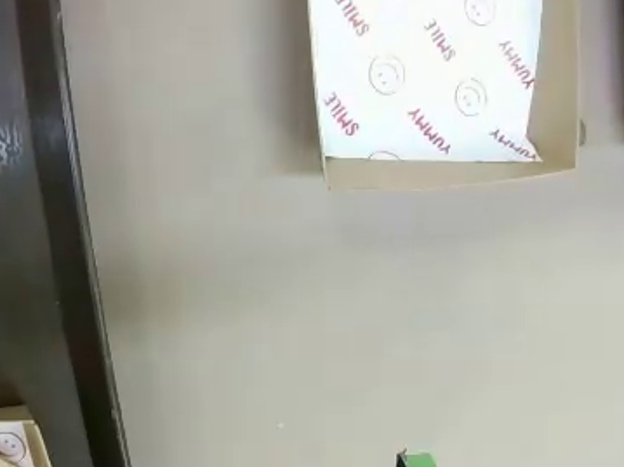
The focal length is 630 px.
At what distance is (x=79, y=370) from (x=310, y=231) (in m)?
0.119

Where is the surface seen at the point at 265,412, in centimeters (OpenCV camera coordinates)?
(-2.1, 8.6, 29.4)

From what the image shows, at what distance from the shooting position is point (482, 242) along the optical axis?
1.022 ft

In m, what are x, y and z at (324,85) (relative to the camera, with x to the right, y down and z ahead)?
(0.006, -0.062, 0.262)

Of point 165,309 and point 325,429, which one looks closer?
point 165,309

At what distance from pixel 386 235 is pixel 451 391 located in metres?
0.100

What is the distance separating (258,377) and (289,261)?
0.189 ft

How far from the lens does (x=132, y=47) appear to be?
0.235 metres

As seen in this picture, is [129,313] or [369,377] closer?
[129,313]

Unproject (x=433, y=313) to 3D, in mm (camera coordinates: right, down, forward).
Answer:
(62, 39, 312)

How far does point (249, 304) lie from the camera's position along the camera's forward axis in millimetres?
278

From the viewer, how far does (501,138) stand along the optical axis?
0.298m

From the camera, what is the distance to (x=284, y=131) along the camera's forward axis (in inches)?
10.41

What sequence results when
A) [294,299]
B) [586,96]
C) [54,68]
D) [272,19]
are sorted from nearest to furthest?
[54,68], [272,19], [294,299], [586,96]

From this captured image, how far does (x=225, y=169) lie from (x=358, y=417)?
0.476ft

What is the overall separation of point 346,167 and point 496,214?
9.1cm

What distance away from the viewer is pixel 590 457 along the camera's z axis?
15.35 inches

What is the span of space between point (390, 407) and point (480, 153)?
0.445 feet

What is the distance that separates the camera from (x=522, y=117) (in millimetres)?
301

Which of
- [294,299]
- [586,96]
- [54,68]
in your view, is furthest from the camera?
[586,96]

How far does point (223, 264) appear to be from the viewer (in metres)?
0.269

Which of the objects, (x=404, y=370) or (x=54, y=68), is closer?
(x=54, y=68)

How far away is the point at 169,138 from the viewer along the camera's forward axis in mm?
249
